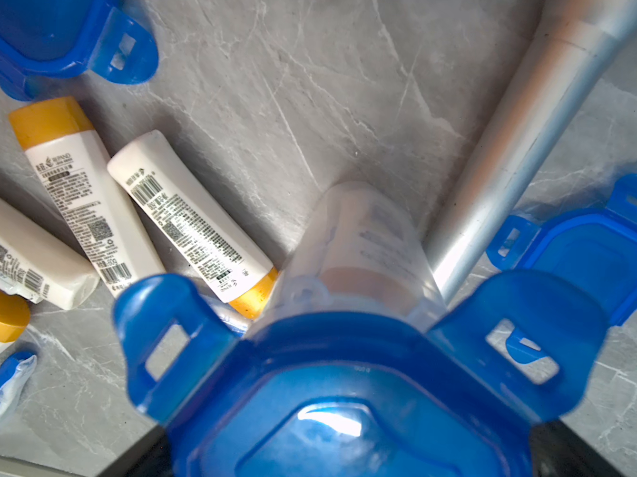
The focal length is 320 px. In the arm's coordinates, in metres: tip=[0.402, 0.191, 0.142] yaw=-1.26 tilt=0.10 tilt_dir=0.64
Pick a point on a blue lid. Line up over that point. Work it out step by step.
Blue lid: at (47, 23)
Going straight down, the gripper lands at: (361, 417)
Gap right in the picture ≈ -0.167 m
Gap up in the picture ≈ 0.117 m
Picture right, in the arm's axes = (cos(yaw), sin(yaw)) = (cos(-1.26), sin(-1.26)) = (0.306, -0.952)
Picture up, in the arm's axes = (-sin(yaw), cos(yaw)) = (0.952, 0.306)
Move = gap right * picture right + gap up * picture up = -0.167 * (0.306, -0.952) + 0.117 * (0.952, 0.306) = (0.060, 0.195) m
Target = tip + move = (0.402, 0.191) + (0.060, 0.195) = (0.462, 0.386) m
Distance to move = sqrt(0.060^2 + 0.195^2) = 0.204 m
Already lined up (within 0.02 m)? 0.204 >= 0.02, so no
